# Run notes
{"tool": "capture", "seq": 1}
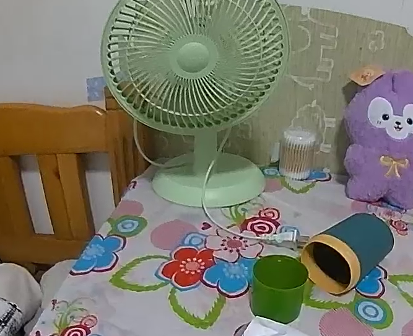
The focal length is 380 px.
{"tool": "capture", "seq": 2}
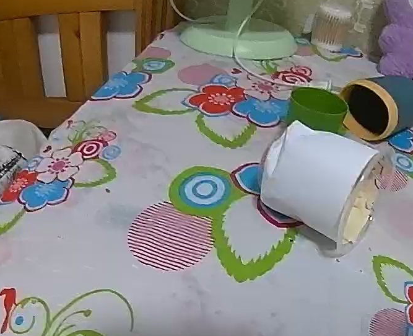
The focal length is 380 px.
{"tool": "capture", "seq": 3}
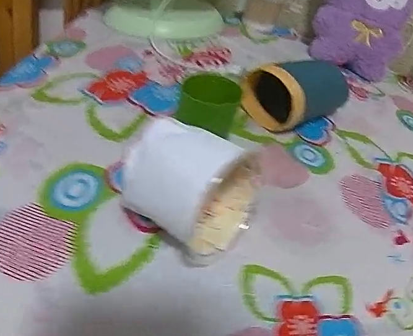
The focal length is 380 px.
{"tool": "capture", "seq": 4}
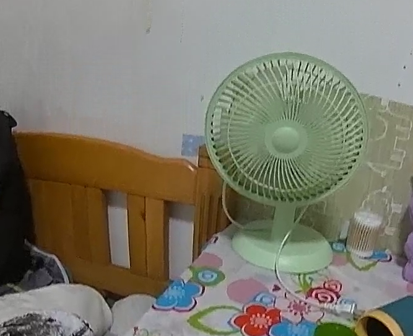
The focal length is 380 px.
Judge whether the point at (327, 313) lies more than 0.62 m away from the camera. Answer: nope
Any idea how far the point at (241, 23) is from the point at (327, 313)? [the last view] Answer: About 0.534 m, straight-line.
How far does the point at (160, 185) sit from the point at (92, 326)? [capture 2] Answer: Roughly 0.124 m.
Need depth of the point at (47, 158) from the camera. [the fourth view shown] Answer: The camera is 0.882 m from the point at (47, 158).
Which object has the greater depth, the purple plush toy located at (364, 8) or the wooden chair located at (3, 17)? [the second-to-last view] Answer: The wooden chair, it's more distant.
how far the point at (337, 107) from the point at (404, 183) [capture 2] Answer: Roughly 0.093 m in a straight line.
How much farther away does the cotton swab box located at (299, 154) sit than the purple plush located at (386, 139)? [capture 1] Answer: Around 0.088 m deeper.
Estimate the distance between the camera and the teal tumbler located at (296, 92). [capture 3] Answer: Looks like 0.330 m.
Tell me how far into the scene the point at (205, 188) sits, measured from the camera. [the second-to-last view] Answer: 0.196 m or so.
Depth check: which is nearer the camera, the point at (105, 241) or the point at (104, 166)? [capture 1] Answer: It's the point at (105, 241).
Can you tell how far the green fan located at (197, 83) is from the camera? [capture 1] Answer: Roughly 0.435 m.
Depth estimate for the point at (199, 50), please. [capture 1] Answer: Roughly 0.413 m from the viewpoint.
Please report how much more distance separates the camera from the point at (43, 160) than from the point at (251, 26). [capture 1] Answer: Just about 0.304 m.
